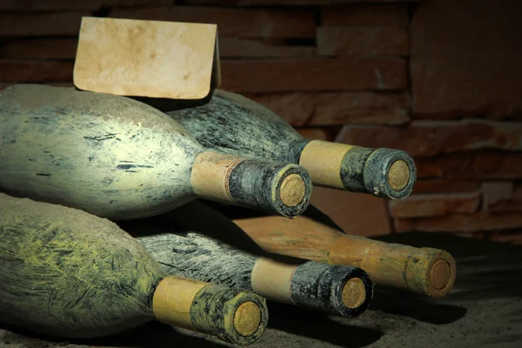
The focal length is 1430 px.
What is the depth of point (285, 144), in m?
0.88
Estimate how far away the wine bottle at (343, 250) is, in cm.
90.8
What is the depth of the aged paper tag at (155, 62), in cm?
88.9
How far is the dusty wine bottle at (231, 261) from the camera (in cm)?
84.7
